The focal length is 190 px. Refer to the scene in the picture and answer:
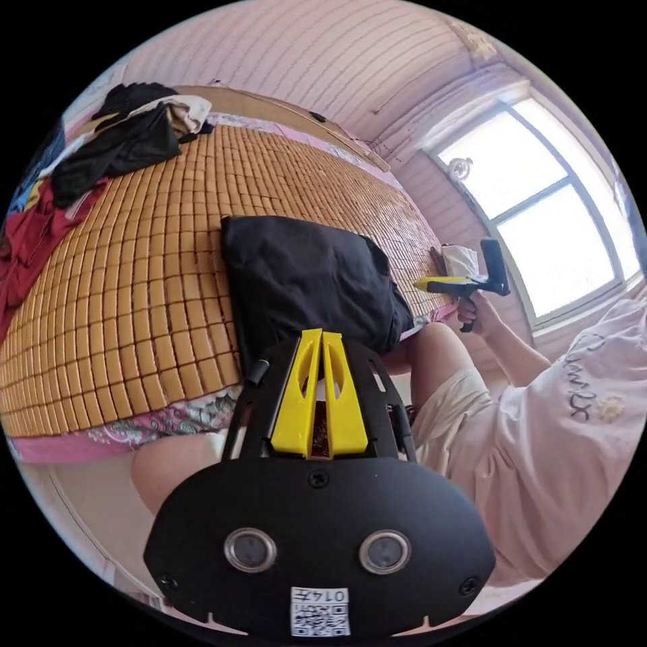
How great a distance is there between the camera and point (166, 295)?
19.0 cm

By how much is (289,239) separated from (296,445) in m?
0.33

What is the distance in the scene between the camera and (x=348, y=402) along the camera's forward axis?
2.97 inches

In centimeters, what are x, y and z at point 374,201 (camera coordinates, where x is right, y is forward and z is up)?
(20.9, 69.6, 55.9)

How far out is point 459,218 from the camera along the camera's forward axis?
130.3 cm

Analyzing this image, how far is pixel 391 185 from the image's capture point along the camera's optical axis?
40.07 inches

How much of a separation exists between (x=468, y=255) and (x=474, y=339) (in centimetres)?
115.6

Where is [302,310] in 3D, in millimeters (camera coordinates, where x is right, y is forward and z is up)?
(-37, 292, 32)

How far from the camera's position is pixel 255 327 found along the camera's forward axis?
24.4 cm

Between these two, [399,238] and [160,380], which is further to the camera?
[399,238]

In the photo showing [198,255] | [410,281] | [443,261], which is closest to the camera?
[198,255]

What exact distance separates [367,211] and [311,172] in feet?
0.81

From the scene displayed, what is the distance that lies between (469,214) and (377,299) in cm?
174.4

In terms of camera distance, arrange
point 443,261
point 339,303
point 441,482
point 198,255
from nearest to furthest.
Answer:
1. point 441,482
2. point 198,255
3. point 339,303
4. point 443,261

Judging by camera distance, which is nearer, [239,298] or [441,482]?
[441,482]

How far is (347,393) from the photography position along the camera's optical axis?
79mm

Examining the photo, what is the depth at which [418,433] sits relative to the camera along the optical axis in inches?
13.63

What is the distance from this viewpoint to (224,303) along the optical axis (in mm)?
234

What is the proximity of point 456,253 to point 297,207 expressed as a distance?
82.0 centimetres

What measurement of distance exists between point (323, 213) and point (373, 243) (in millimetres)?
159

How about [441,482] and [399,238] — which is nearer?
[441,482]

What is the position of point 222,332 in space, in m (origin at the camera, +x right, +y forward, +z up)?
(-0.132, 0.221, -0.002)

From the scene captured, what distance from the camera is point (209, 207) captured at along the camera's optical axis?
257 mm
